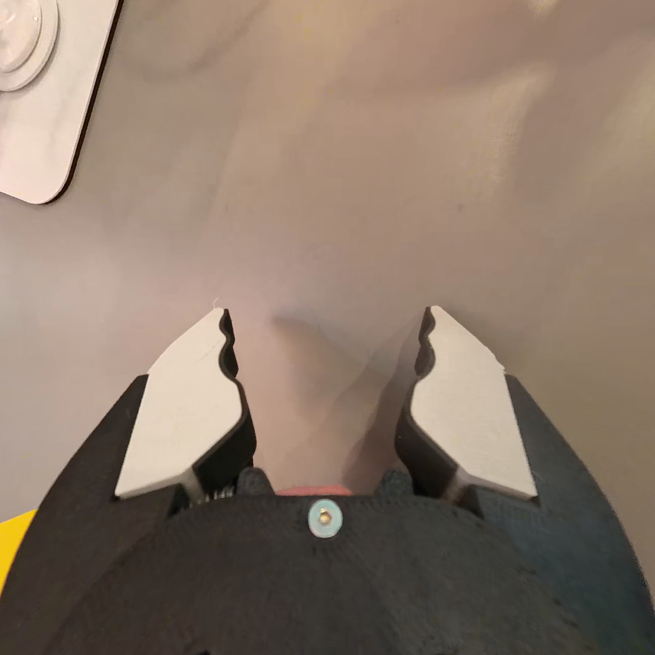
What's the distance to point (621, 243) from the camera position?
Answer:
12.2 centimeters
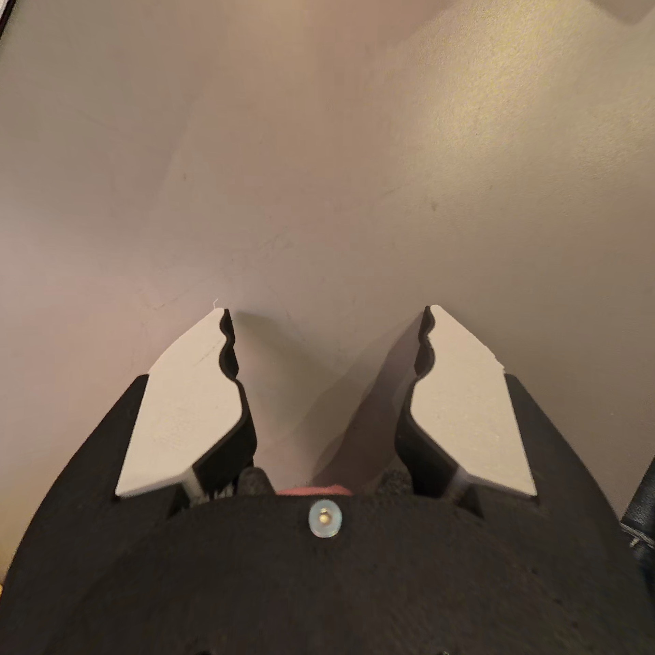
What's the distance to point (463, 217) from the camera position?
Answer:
14.0 centimeters
